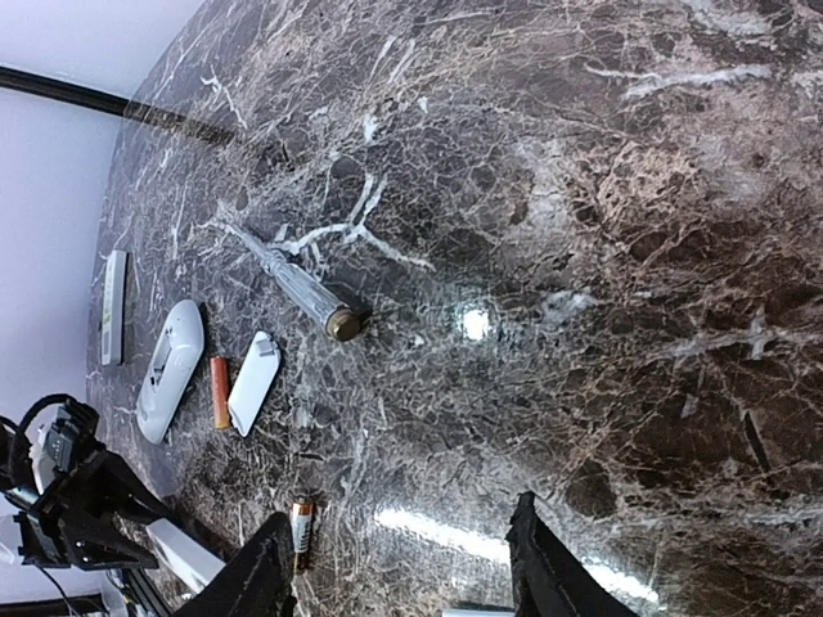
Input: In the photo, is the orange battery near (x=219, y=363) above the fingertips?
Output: Yes.
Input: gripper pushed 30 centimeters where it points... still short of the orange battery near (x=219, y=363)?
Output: No
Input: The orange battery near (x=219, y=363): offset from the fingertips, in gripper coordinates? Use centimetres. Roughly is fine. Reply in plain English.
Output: Move 11 centimeters to the left, 5 centimeters down and 15 centimeters forward.
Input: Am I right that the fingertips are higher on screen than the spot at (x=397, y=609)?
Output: Yes.
